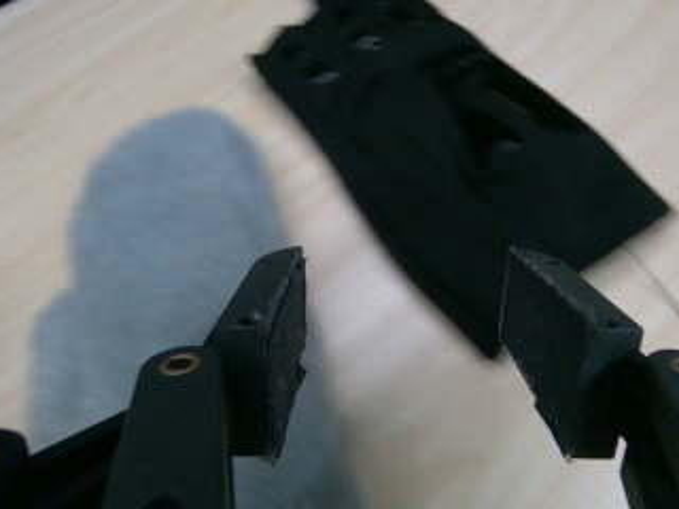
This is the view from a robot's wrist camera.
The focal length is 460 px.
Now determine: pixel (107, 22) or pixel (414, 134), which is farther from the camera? Pixel (107, 22)
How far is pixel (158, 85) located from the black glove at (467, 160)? 16 cm
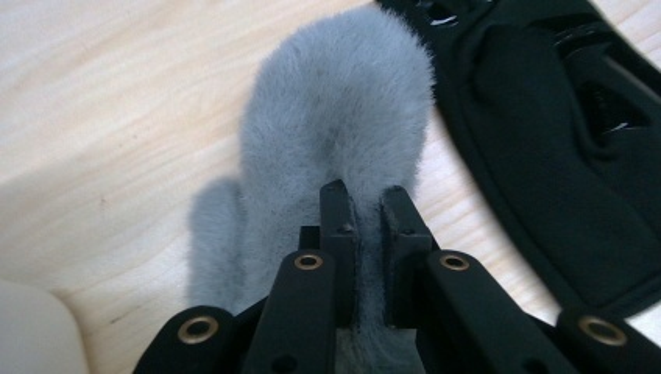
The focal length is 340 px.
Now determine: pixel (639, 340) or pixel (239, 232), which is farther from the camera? Pixel (239, 232)
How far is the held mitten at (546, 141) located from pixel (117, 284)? 19 cm
